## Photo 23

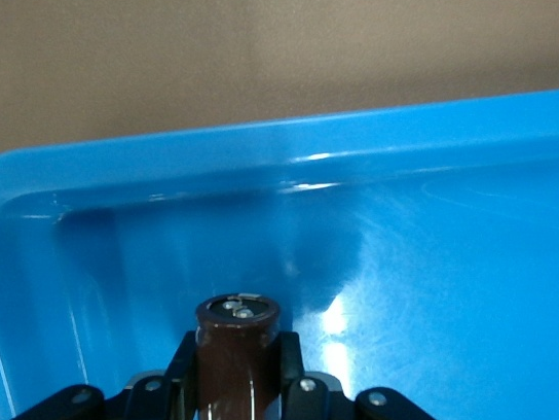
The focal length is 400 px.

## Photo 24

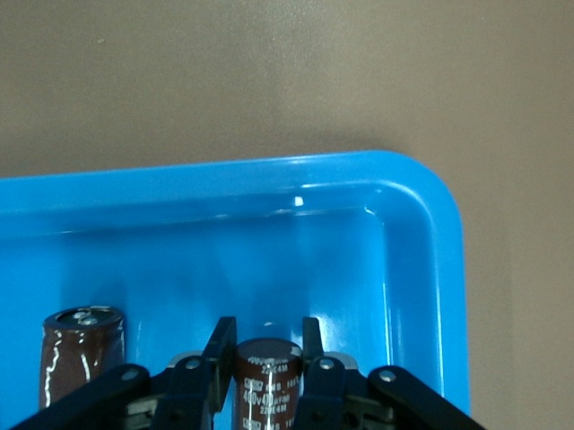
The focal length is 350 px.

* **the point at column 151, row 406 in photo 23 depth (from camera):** 106 millimeters.
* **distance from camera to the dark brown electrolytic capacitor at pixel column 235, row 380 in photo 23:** 129 millimeters.
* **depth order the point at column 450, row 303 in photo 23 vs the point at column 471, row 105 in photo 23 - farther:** The point at column 450, row 303 in photo 23.
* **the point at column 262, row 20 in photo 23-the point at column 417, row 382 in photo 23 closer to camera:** The point at column 262, row 20 in photo 23.
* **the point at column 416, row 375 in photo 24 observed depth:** 160 millimeters.
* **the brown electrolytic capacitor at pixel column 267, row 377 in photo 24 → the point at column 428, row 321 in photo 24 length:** 73 millimeters.
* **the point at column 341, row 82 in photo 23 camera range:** 149 millimeters.
